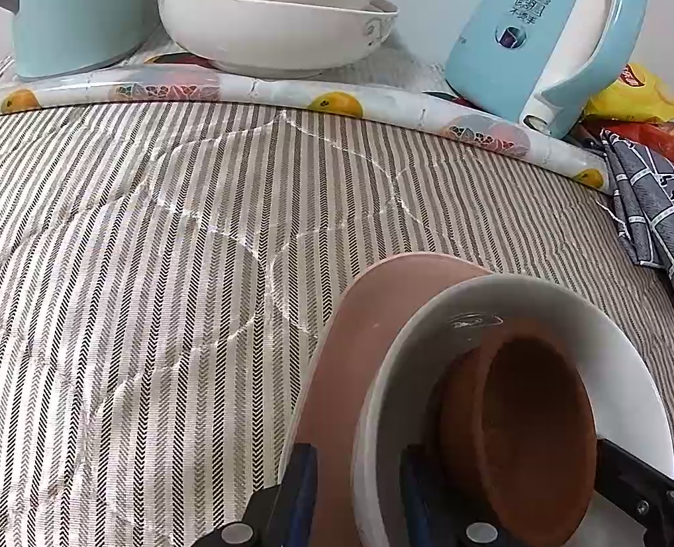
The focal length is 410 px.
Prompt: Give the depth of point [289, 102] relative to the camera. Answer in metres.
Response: Close to 0.274 m.

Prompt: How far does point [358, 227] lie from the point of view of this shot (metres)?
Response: It's about 0.228 m away.

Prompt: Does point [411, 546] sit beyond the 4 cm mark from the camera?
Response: yes

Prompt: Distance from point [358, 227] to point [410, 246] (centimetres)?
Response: Estimated: 3.1 cm.

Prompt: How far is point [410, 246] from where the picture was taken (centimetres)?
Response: The depth is 22.9 cm.

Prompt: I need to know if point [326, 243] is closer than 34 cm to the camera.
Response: yes

